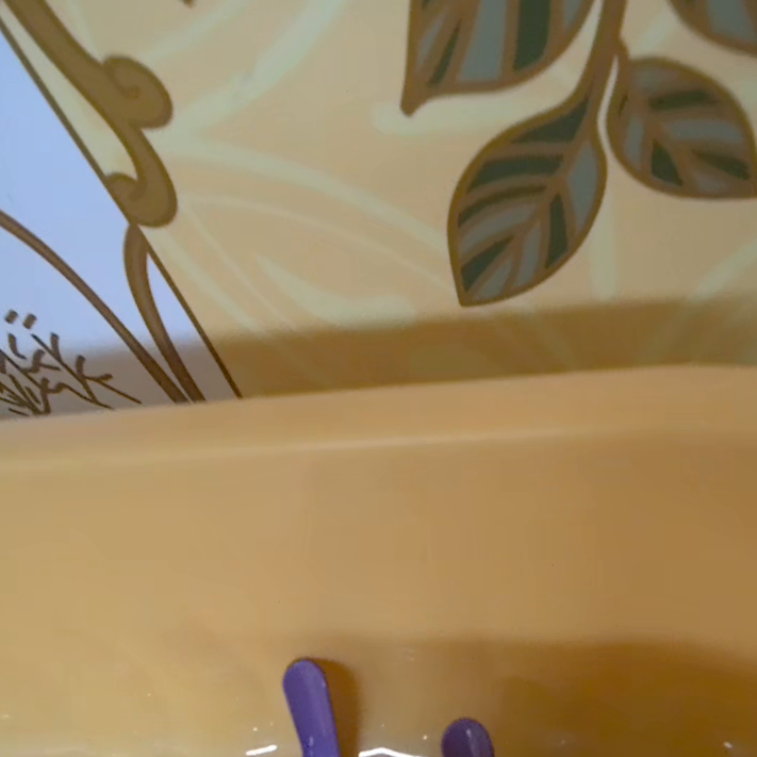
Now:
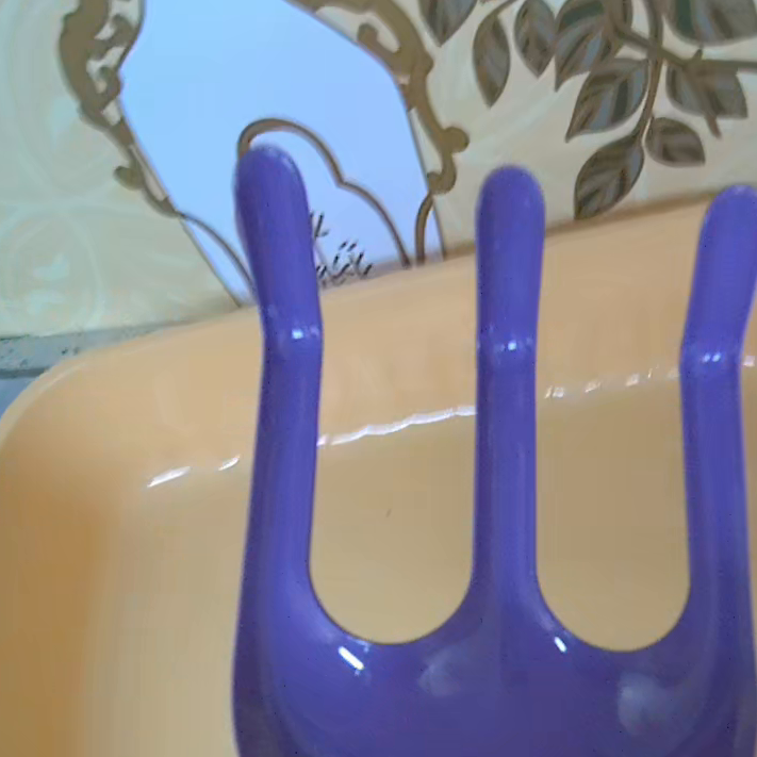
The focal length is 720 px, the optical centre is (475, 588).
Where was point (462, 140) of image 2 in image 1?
[154, 96]
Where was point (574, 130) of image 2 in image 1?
[421, 84]
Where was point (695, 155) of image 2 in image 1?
[736, 173]
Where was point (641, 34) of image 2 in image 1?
out of view
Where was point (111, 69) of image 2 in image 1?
out of view
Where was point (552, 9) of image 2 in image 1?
out of view
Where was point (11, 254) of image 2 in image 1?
out of view
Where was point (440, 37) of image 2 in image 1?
out of view
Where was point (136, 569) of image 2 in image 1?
out of view
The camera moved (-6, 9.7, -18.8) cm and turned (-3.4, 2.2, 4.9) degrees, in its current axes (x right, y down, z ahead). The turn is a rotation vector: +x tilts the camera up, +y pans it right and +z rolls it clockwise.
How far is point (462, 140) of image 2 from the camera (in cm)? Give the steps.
Same point in image 1: (154, 96)
Lens distortion: small, but non-square pixels can throw off triangulation
Estimated depth ≈ 30.3 cm
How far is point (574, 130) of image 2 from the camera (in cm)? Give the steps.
Same point in image 1: (421, 84)
Lens distortion: small, but non-square pixels can throw off triangulation
Estimated depth ≈ 29.7 cm
